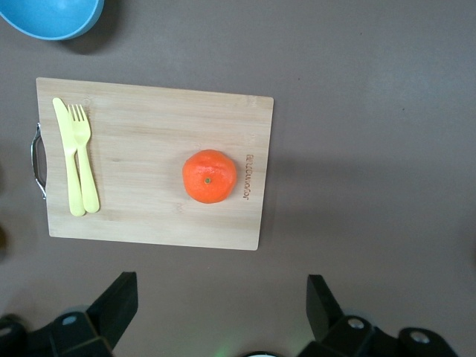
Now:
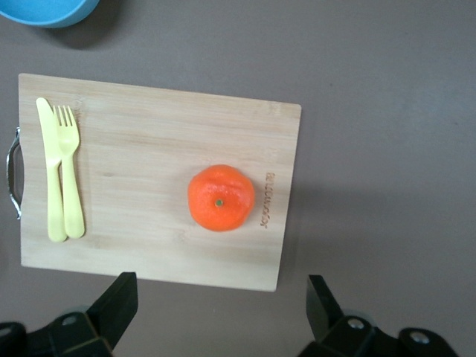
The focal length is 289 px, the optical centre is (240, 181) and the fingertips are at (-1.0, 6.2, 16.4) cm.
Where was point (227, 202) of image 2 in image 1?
[214, 180]
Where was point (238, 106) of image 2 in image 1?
[221, 100]
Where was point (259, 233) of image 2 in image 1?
[242, 204]
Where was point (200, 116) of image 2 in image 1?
[190, 109]
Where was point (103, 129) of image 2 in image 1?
[109, 123]
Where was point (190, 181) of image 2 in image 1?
[183, 164]
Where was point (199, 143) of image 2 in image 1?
[190, 131]
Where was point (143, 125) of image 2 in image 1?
[143, 118]
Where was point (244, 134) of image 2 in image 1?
[227, 123]
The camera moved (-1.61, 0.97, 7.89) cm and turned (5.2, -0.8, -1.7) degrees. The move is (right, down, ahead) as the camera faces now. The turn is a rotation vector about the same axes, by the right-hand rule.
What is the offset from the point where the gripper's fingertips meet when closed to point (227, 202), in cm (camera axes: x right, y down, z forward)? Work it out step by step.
Match in image 1: (214, 180)
Lens distortion: small
With the camera's turn undone = (214, 180) rotated by (-5.2, 0.8, 1.7) degrees = (218, 206)
Disparity in x = 218 - 227 = -9 px, too small to triangulate
Depth ≈ 30.1 cm
Right of the camera = (x - centre x) · depth / focal length = (227 - 240) · 30.1 / 289 = -1.4 cm
Down from the camera = (y - centre y) · depth / focal length = (202 - 181) · 30.1 / 289 = 2.2 cm
From the fingertips = (right, down, depth) - fingertips = (-1.4, 2.2, 30.1) - (-1.0, 6.2, 16.4) = (-0.4, -4.0, 13.7) cm
Between the fingers? no
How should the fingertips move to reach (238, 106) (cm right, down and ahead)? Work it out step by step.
Match in image 1: (221, 100)
Lens distortion: small
With the camera's turn undone = (221, 100) rotated by (-5.2, 0.8, 1.7) degrees = (227, 127)
Disparity in y = 127 - 106 = 21 px
Pixels from centre = 127 - 181 = -54 px
Depth = (focal length · move down - pixels from centre · move ahead) / disparity = (289 · 0.97 - (-54) · 7.89) / 21 = (280.33 - (-426.06)) / 21 = 706.39 / 21 = 33.6 cm
Right of the camera = (x - centre x) · depth / focal length = (238 - 240) · 33.6 / 289 = -0.2 cm
Down from the camera = (y - centre y) · depth / focal length = (106 - 181) · 33.6 / 289 = -8.7 cm
From the fingertips = (right, down, depth) - fingertips = (-0.2, -8.7, 33.6) - (-1.0, 6.2, 16.4) = (0.8, -14.9, 17.2) cm
Between the fingers? no
